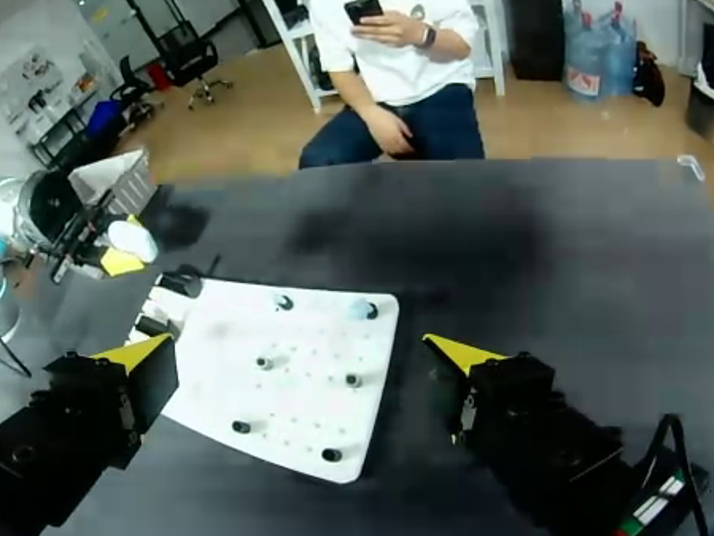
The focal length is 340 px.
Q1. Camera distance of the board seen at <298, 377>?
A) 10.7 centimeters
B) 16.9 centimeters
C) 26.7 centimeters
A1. C)

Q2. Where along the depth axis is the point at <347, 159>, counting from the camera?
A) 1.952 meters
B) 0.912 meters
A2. B)

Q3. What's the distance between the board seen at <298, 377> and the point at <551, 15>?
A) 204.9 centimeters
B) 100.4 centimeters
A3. A)

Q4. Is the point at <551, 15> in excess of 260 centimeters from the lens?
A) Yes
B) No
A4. B)

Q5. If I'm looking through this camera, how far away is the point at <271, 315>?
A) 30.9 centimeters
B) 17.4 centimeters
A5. A)

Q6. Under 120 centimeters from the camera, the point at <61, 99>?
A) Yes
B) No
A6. B)

